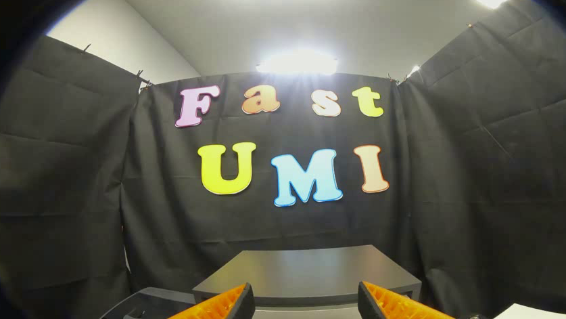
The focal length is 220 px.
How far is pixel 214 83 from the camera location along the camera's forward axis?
139.4cm

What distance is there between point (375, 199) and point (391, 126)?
550 mm

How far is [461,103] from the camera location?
77.5cm

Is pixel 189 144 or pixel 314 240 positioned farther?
pixel 189 144

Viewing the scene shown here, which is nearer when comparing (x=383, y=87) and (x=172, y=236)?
(x=172, y=236)

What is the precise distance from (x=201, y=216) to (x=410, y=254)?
1141mm

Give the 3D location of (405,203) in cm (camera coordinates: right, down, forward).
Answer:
(66.1, 25.6, 104.6)

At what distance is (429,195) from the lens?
90.8 cm

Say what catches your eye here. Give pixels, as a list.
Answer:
- ceiling (343,15)
- lid (307,269)

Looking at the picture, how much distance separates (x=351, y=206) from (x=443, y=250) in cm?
54.3

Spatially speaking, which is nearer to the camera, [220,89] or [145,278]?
[145,278]

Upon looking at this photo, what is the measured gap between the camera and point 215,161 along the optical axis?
118.8cm

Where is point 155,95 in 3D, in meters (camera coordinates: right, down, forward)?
(-0.895, -0.543, 1.307)

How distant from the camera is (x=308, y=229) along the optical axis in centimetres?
104.4

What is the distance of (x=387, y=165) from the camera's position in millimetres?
1143

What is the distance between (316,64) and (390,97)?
2.178 meters

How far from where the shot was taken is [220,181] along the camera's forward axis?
3.756ft

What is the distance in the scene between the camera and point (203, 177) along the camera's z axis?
114.7cm
